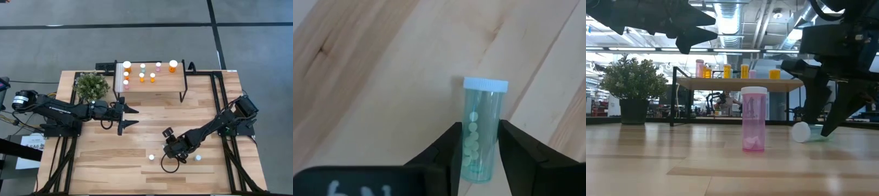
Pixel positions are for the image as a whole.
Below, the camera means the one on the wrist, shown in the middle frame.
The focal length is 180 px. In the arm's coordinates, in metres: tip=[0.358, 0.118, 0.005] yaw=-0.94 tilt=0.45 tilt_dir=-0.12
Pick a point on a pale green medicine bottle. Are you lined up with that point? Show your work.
Pale green medicine bottle: at (481, 117)
Where the gripper would land: (479, 127)
Error right in the image ≈ 0.001 m
Error up in the image ≈ 0.007 m
Image right, in the arm's axes = (cos(yaw), sin(yaw)) = (cos(-0.94), sin(-0.94)) = (0.590, -0.808)
Image up, in the arm's axes = (-sin(yaw), cos(yaw)) = (0.808, 0.590)
Move = error right · image right + error up · image up = 0.001 · (0.590, -0.808) + 0.007 · (0.808, 0.590) = (0.006, 0.003) m
Target = tip + move = (0.358, 0.118) + (0.006, 0.003) = (0.364, 0.121) m
Distance to move = √(0.006² + 0.003²) = 0.007 m
Lined up (within 0.02 m)? 0.007 < 0.02, so yes
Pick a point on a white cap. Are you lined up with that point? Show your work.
White cap: at (485, 84)
Where the gripper would land: (479, 127)
Error right in the image ≈ 0.001 m
Error up in the image ≈ 0.027 m
Image right, in the arm's axes = (cos(yaw), sin(yaw)) = (cos(-0.94), sin(-0.94)) = (0.590, -0.808)
Image up, in the arm's axes = (-sin(yaw), cos(yaw)) = (0.808, 0.590)
Move = error right · image right + error up · image up = 0.001 · (0.590, -0.808) + 0.027 · (0.808, 0.590) = (0.022, 0.015) m
Target = tip + move = (0.358, 0.118) + (0.022, 0.015) = (0.380, 0.133) m
Distance to move = √(0.022² + 0.015²) = 0.027 m
Lined up (within 0.02 m)? 0.027 ≥ 0.02, so no
